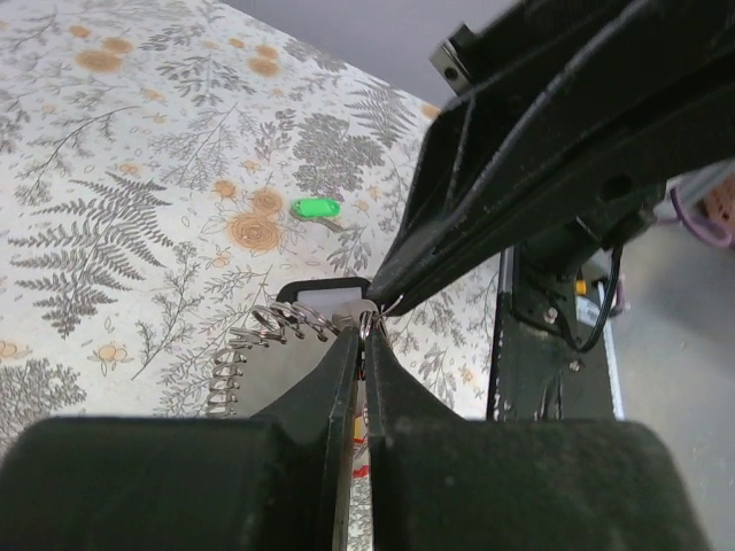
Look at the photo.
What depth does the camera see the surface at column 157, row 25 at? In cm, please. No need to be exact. About 53 centimeters.
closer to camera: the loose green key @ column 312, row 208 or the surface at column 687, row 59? Going with the surface at column 687, row 59.
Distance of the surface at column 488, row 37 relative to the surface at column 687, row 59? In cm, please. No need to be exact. The distance is about 7 centimeters.
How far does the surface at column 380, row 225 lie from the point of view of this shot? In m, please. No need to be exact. It's about 0.45 meters away.
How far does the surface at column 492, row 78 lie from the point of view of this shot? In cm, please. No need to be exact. Approximately 15 centimeters.
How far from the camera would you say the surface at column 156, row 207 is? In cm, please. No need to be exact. Around 37 centimeters.
